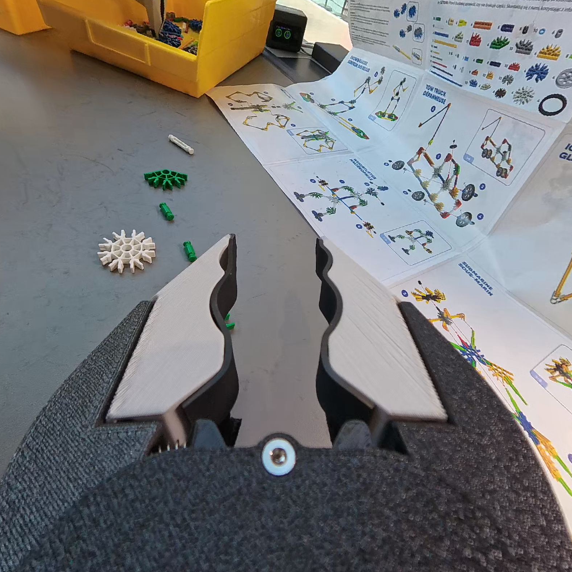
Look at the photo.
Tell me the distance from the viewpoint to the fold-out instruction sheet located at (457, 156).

32.8 centimeters

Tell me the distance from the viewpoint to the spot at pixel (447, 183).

34.2 centimeters

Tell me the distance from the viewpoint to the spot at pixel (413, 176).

36.9 centimeters

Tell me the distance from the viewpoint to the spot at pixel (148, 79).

36.8 centimeters

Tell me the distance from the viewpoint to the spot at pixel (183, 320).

8.7 centimeters

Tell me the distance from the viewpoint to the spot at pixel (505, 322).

26.9 centimeters

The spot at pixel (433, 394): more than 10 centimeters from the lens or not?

no

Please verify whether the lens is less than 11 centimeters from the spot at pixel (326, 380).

yes

